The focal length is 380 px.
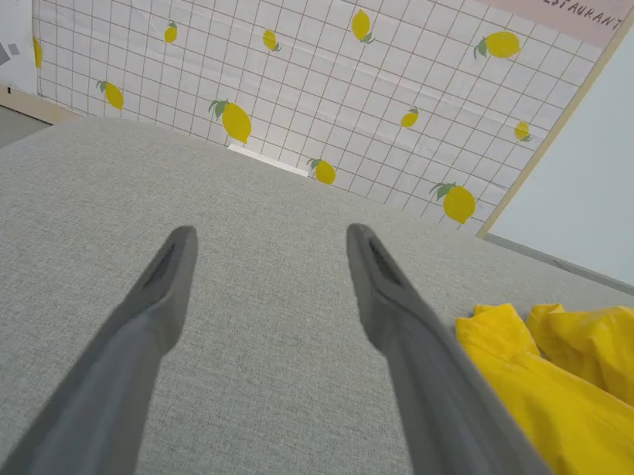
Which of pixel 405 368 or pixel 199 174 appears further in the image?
pixel 199 174

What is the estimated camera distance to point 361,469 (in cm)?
20.4

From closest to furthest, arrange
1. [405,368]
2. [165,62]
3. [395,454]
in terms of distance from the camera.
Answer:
[405,368]
[395,454]
[165,62]

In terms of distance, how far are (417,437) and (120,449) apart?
0.050 metres

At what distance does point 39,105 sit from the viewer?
94.5cm

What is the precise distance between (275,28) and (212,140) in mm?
321

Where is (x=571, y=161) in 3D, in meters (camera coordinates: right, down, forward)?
(0.684, -0.209, 1.107)

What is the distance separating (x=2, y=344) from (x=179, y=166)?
0.783 feet

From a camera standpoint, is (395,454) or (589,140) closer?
(395,454)

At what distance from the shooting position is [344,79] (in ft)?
2.788

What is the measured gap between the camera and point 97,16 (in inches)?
31.49

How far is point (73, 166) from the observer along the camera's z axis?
0.316 metres

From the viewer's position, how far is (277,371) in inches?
8.88

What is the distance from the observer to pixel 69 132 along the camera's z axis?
36.0cm

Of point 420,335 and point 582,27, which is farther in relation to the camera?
point 582,27

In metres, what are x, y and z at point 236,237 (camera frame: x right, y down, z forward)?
(-0.066, 0.000, 0.306)

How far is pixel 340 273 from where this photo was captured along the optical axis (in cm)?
31.4

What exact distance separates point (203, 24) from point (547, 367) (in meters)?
0.881

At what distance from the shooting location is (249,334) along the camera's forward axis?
0.239m

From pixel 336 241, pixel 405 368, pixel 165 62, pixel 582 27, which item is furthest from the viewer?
pixel 165 62

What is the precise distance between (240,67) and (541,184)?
2.918ft

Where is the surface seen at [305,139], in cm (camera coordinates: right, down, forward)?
(-3.0, -24.8, 93.6)

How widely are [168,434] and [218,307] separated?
0.083 m
